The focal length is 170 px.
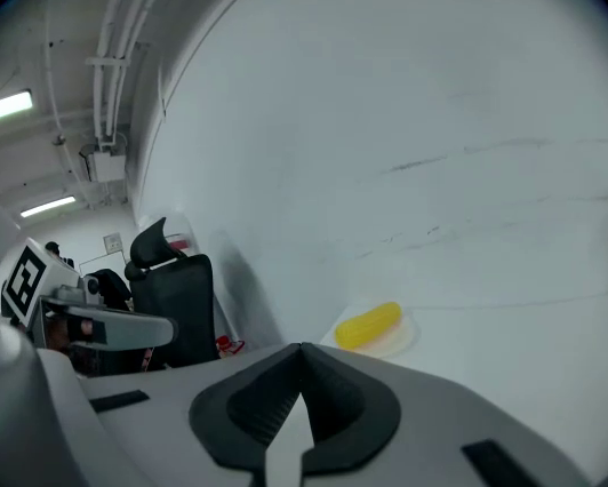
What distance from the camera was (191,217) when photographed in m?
0.900

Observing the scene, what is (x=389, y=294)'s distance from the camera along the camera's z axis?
1.277 feet

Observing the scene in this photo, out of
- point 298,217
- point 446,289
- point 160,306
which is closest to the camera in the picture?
point 446,289

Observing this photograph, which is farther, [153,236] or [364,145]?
[153,236]

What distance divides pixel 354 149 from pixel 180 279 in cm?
83.8

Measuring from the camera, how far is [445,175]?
267mm

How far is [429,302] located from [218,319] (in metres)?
1.134

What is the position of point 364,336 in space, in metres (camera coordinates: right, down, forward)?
(0.118, 0.179, 0.297)

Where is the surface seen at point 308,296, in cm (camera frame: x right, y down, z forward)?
(1.3, 17.3, 54.4)

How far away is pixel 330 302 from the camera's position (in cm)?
49.8

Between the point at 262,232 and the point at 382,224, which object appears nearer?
the point at 382,224

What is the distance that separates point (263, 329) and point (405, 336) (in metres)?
0.679

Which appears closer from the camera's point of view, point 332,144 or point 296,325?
point 332,144

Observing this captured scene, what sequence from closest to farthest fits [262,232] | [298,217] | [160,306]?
[298,217], [262,232], [160,306]

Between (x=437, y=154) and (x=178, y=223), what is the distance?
1.255m

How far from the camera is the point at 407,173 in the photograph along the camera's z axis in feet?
1.009

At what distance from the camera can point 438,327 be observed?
0.261m

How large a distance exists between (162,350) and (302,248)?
3.189 feet

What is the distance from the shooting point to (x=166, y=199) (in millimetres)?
1122

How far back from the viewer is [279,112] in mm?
426

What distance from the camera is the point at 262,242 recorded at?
0.601 metres

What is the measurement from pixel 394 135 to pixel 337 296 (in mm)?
424

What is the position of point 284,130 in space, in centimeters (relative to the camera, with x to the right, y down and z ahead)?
(-5.4, -31.3, 43.6)
